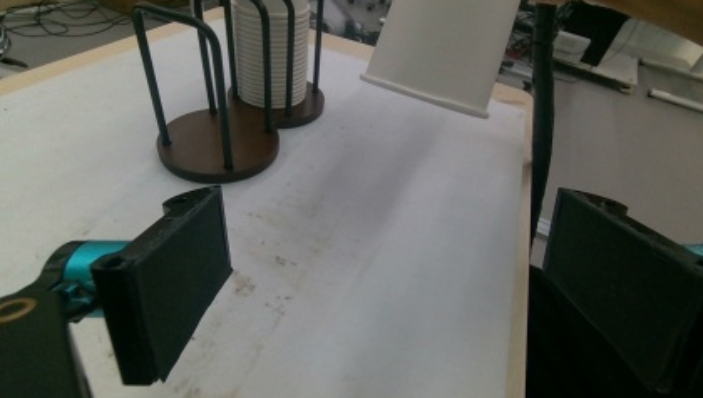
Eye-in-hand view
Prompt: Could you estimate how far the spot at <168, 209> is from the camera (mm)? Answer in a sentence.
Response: The distance between the camera and the spot at <168, 209> comes out to 86 millimeters.

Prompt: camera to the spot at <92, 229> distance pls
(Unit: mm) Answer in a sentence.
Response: The range from the camera to the spot at <92, 229> is 257 millimeters.

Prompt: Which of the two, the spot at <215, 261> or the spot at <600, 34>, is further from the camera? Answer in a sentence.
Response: Measured from the camera, the farther of the spot at <215, 261> and the spot at <600, 34> is the spot at <600, 34>.

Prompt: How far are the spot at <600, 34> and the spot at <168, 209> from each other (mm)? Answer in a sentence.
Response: A straight line from the spot at <600, 34> to the spot at <168, 209> would be 2916 millimeters long.

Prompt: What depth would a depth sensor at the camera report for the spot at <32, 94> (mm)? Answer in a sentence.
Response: Looking through the camera, the spot at <32, 94> is about 367 millimeters away.

